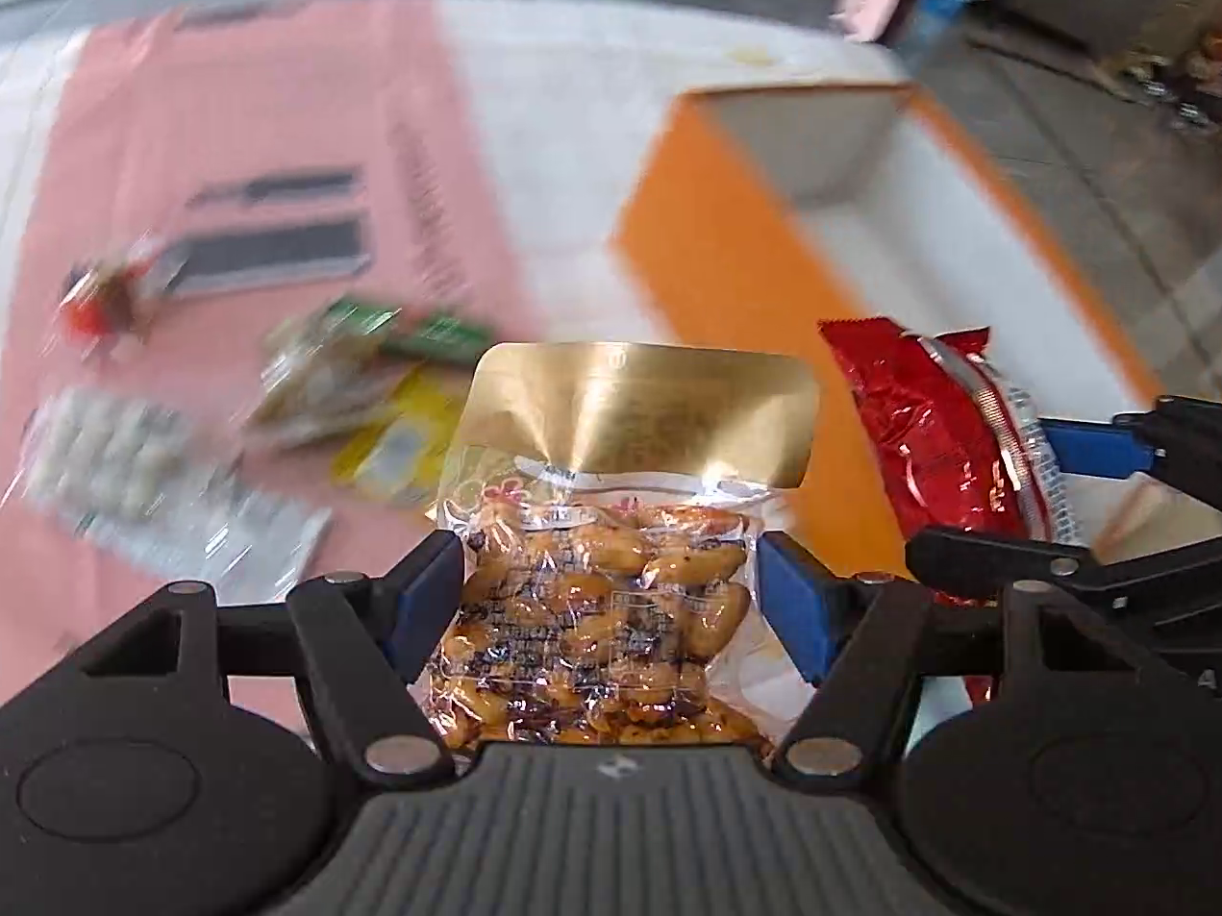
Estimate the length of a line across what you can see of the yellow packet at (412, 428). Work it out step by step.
Actual size ≈ 6.4 cm
Opposite edges: (372, 500), (440, 380)
Size in pixels = √((440 - 372)² + (500 - 380)²) = 138 px
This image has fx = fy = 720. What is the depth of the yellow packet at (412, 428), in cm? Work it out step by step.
Distance = focal length × actual size / size in pixels = 720 × 6.4 / 138 = 33.4 cm
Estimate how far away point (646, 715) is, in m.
0.12
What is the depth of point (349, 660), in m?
0.07
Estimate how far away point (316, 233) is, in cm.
37.0
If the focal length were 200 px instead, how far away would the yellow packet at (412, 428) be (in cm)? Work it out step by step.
Distance = focal length × actual size / size in pixels = 200 × 6.4 / 138 = 9.3 cm
